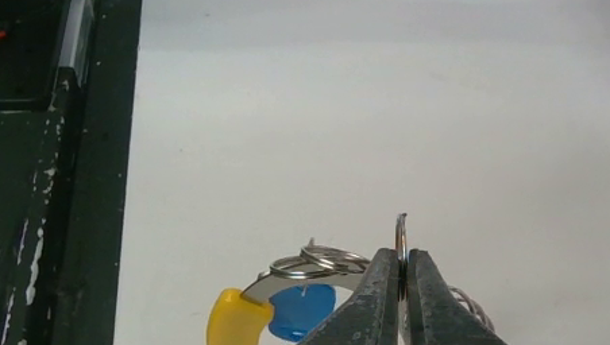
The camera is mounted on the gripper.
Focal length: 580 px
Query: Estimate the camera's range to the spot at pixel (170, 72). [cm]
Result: It's 45.0 cm away.
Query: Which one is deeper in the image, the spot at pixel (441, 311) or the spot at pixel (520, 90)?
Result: The more distant is the spot at pixel (520, 90).
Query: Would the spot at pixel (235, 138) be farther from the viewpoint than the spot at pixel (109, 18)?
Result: Nope
